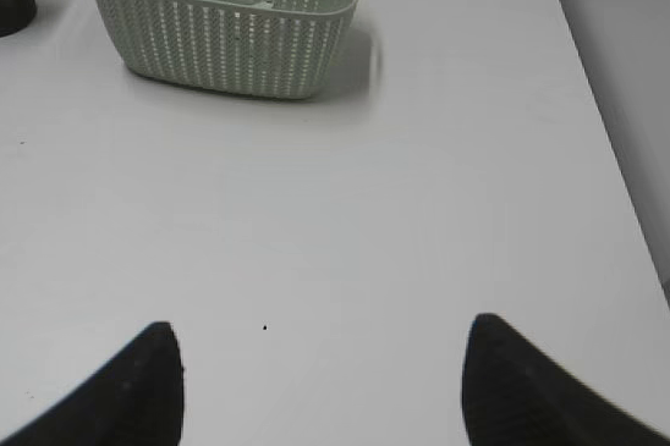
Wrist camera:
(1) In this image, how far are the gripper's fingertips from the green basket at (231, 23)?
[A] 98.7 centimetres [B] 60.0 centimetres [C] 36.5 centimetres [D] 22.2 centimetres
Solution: C
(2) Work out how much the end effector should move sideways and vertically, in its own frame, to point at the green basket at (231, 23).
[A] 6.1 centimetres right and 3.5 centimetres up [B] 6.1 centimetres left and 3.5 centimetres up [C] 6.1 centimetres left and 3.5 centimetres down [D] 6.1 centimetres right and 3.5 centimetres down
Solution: B
